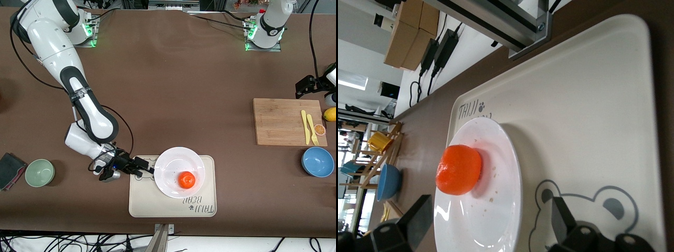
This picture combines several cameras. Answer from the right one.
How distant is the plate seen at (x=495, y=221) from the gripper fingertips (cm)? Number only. 11.8
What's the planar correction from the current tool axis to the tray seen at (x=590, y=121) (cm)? right by 9.2, up by 6.1
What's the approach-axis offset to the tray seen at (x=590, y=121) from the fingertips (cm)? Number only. 4.0
